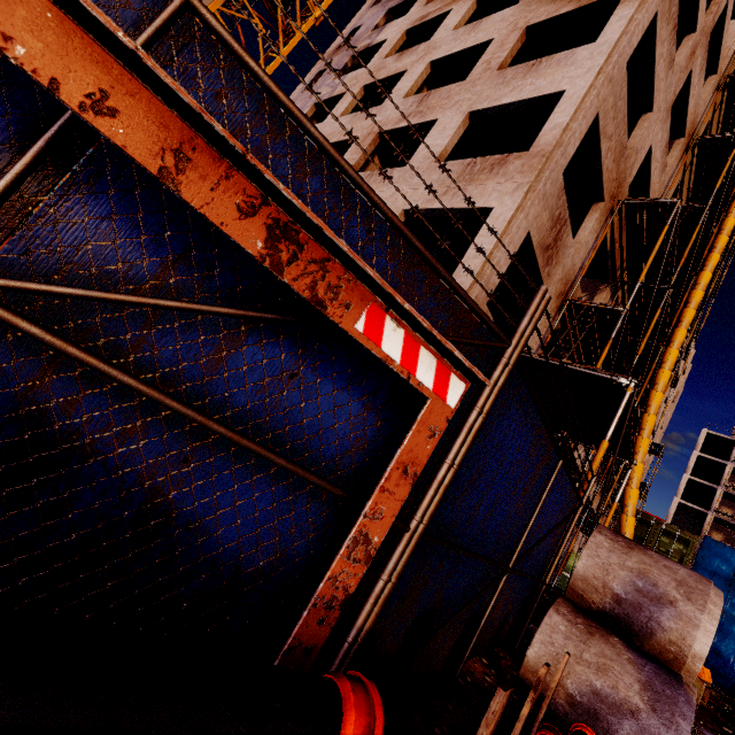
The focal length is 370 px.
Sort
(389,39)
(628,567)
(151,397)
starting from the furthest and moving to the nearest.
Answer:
1. (389,39)
2. (628,567)
3. (151,397)

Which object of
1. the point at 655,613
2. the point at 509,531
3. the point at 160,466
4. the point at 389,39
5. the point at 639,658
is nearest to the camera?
the point at 160,466

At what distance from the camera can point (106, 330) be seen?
1229mm

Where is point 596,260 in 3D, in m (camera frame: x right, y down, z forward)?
(8.90, -4.17, 14.27)

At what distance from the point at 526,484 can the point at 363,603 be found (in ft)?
6.32

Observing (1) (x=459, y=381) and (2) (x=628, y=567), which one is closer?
(1) (x=459, y=381)

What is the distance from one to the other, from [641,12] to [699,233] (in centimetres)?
974

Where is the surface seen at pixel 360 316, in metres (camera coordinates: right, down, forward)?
(-0.03, -0.18, 1.27)

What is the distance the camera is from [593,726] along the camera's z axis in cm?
340

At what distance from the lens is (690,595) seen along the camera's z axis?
396 cm

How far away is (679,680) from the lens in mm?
3504

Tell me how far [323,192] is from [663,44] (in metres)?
16.1

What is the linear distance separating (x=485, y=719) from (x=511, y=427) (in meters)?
1.54

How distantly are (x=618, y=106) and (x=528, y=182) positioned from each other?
471 centimetres

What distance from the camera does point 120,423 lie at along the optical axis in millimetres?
1275

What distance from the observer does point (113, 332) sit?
1238 millimetres

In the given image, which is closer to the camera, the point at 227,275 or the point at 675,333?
the point at 227,275

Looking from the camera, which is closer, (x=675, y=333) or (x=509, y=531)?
(x=509, y=531)

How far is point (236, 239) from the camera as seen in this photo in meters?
1.06

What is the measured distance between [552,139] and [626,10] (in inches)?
188

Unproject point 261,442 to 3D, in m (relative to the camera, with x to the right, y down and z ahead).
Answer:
(-0.44, 0.31, 1.52)

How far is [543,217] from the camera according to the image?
29.5 ft

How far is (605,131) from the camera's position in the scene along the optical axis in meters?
10.1
